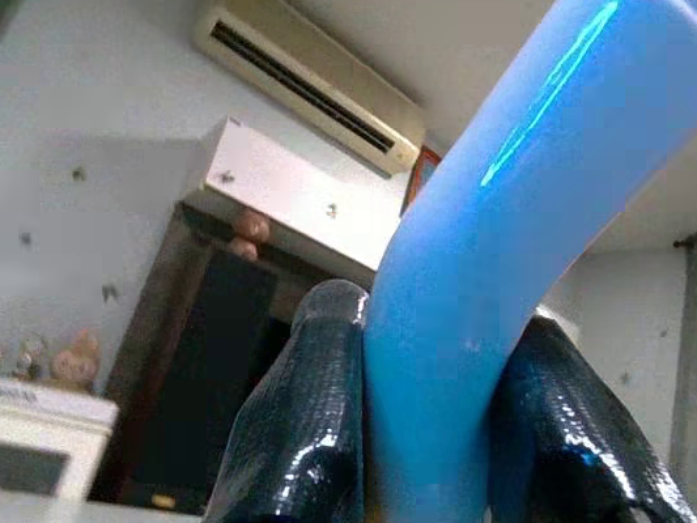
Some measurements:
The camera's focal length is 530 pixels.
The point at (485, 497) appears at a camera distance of 2.9 inches.
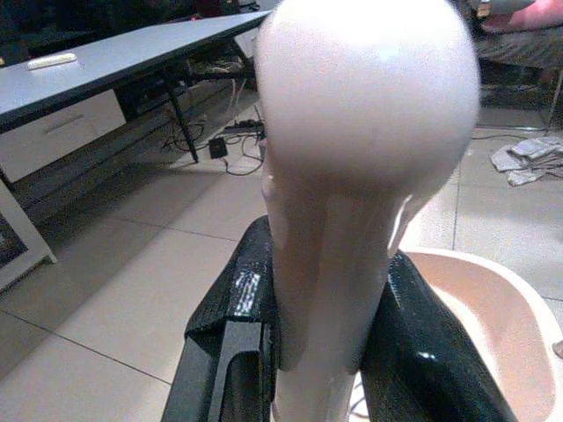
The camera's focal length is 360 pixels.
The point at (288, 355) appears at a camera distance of 2.9 inches.
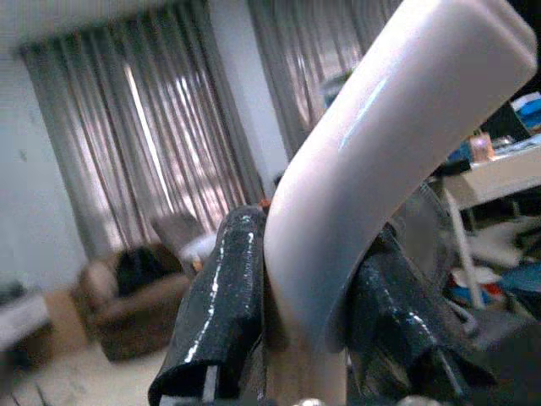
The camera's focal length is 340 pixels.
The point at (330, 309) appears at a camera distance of 2.7 inches.
